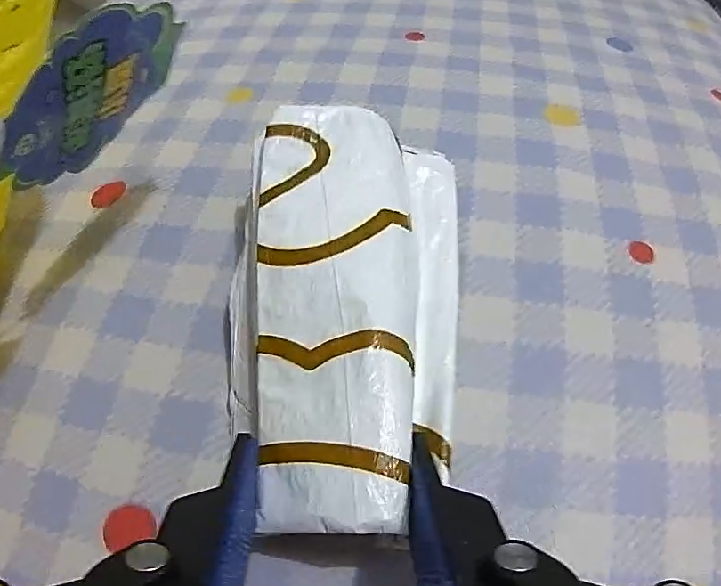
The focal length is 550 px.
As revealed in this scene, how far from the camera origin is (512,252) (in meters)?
0.17

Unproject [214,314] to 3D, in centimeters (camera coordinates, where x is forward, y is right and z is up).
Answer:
(15.8, -4.3, -0.6)

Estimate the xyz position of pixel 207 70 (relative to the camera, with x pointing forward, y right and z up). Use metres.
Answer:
(0.243, -0.072, 0.108)

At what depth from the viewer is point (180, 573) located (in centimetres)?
7.1

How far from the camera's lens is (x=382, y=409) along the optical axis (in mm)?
111

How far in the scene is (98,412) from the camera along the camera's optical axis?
14.0 cm

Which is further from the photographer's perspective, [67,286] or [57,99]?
[67,286]

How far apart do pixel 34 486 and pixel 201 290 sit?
0.08 meters

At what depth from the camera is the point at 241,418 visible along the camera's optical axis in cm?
13.7

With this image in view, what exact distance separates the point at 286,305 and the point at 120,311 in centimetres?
6.8

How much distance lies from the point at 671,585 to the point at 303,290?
0.10 meters

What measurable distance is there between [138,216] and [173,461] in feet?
0.31

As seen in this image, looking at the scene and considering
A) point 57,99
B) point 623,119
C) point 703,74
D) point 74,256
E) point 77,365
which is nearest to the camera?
point 57,99

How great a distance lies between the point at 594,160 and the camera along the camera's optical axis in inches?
7.55

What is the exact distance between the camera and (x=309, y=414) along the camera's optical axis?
0.11 meters

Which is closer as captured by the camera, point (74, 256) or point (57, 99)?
point (57, 99)

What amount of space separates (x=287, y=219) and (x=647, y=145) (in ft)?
0.51

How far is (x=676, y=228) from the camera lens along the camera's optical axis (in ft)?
0.56

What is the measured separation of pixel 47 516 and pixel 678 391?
178mm

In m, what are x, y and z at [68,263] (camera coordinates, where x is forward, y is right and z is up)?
(0.174, -0.102, 0.011)

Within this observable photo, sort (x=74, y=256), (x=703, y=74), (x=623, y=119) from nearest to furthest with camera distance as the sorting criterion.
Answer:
(x=74, y=256), (x=623, y=119), (x=703, y=74)

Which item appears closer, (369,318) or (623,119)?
(369,318)

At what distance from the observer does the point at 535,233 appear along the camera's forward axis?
0.17 meters
